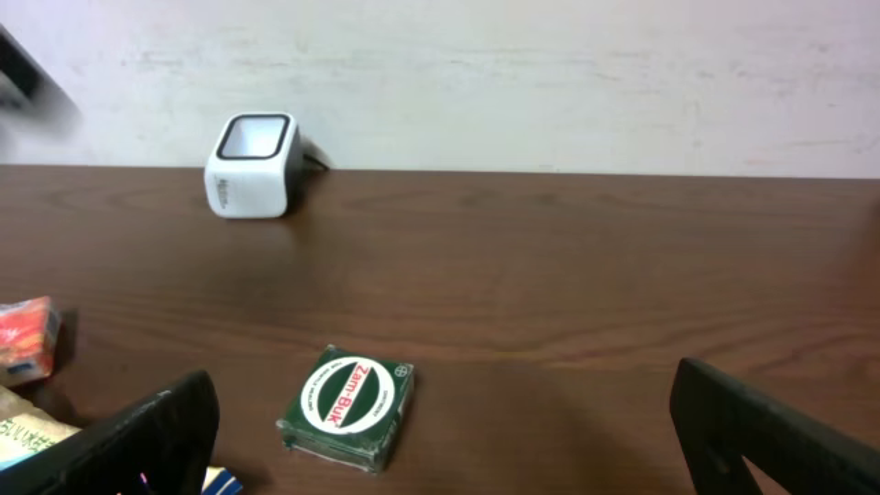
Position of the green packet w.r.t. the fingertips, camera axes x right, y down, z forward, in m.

(-0.054, 0.064, 0.156)

